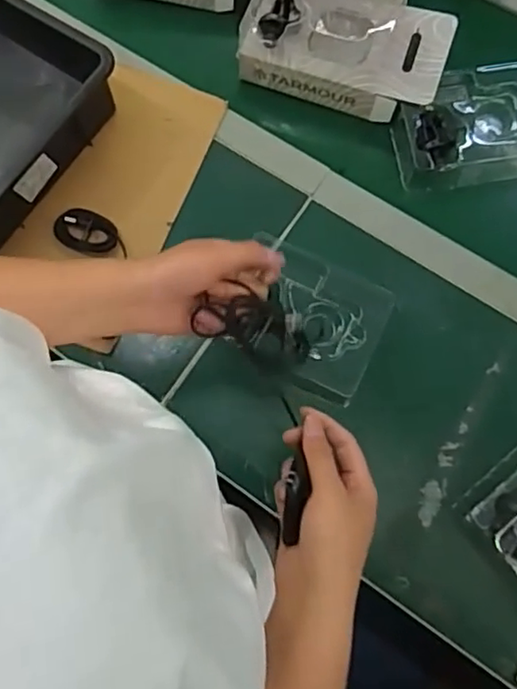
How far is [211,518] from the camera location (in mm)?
379

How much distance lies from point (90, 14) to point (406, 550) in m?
0.744

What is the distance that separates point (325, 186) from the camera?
0.684 metres

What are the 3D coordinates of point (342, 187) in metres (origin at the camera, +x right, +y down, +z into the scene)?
(0.093, -0.183, 0.688)

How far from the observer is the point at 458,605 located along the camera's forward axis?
23.80 inches

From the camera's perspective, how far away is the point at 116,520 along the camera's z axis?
0.253 meters

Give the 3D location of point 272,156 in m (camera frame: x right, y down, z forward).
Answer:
(0.015, -0.221, 0.691)

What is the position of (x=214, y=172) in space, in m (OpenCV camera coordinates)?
(-0.052, -0.204, 0.694)

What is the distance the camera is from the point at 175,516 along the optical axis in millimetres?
310

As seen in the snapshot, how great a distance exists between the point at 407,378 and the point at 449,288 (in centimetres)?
11.0

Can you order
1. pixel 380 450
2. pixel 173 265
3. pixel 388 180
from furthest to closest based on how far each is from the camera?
pixel 388 180 > pixel 380 450 > pixel 173 265

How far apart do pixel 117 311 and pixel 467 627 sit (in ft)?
1.402

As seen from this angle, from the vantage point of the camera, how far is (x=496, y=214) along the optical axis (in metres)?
0.685

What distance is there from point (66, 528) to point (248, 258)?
0.890 ft

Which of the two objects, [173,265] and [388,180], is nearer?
[173,265]

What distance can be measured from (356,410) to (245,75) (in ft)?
1.329

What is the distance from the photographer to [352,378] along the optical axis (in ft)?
2.013

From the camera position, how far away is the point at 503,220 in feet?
2.244

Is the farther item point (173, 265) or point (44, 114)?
point (44, 114)

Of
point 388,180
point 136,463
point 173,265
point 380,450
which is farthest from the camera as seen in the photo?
point 388,180

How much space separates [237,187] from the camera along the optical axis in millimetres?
689

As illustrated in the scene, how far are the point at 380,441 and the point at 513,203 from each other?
0.302 m
